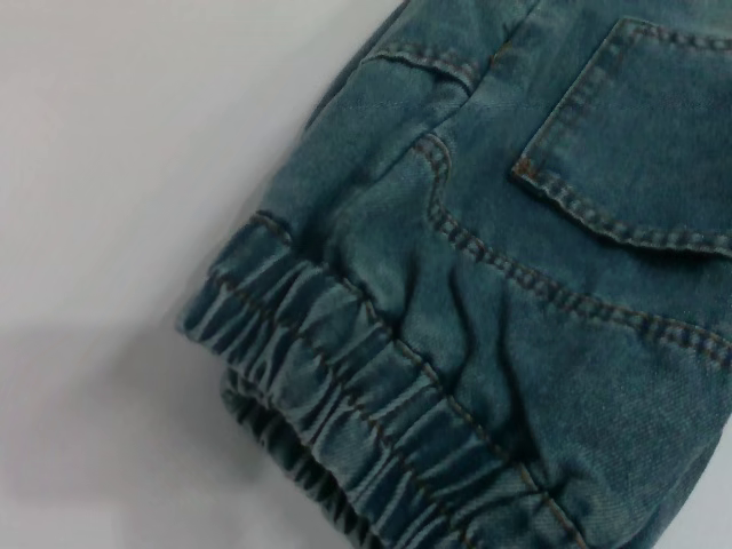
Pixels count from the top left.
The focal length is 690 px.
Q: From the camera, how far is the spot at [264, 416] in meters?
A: 0.215 meters.
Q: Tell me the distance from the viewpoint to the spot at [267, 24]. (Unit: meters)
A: 0.292 meters.
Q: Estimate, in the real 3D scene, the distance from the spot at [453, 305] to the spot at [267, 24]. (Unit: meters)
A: 0.147 meters.
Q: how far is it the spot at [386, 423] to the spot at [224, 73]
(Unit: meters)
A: 0.155 meters.
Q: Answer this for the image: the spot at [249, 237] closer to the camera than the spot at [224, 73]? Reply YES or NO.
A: YES.
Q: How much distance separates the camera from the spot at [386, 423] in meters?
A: 0.210 meters.
